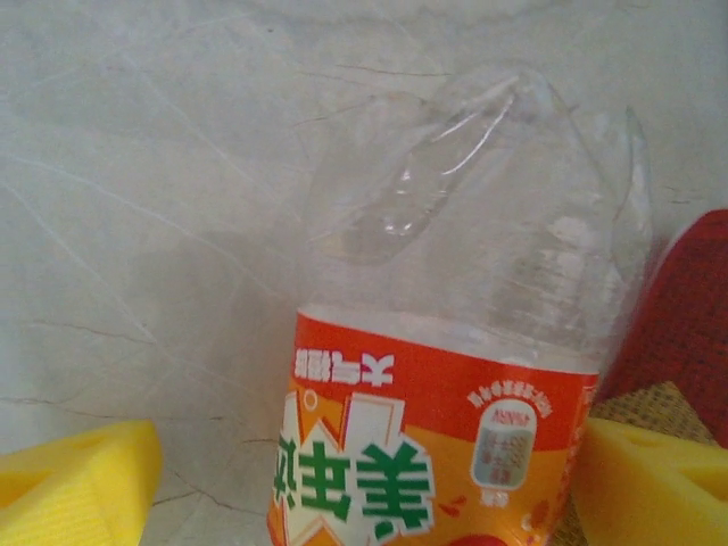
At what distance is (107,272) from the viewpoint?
99 millimetres

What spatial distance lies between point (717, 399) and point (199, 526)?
0.12 m

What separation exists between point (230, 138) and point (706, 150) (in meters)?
0.16

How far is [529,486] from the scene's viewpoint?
7.1cm

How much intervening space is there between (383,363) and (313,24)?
3.55 inches

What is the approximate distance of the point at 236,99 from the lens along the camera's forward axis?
0.11m

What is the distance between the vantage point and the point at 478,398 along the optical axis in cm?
6.9

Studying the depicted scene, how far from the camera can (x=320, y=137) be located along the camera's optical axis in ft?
0.37

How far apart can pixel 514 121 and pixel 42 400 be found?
13.8 centimetres

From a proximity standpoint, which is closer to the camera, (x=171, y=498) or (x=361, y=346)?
(x=361, y=346)

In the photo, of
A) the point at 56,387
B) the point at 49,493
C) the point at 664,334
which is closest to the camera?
the point at 49,493

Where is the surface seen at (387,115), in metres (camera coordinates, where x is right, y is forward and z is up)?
(0.008, 0.119, 0.042)

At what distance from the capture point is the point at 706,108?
155mm

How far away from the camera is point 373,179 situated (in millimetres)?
117

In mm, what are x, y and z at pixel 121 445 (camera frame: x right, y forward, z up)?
(-42, 79, -31)

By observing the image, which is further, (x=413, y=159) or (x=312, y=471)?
(x=413, y=159)

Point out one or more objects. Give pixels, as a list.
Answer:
- orange-labelled bottle (455, 340)

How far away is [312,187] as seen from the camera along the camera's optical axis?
0.11m
